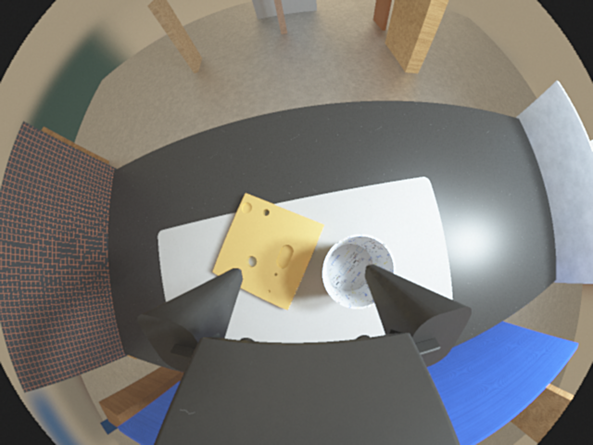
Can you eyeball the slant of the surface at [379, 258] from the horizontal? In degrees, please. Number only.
86
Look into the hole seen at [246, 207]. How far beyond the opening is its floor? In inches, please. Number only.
0.2
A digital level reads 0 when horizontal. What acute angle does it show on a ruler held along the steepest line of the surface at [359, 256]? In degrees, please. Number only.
0
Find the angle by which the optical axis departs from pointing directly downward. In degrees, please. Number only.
11
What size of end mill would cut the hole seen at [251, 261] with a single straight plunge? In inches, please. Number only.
0.9
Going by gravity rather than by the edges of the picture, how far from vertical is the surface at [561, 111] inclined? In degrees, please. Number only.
0
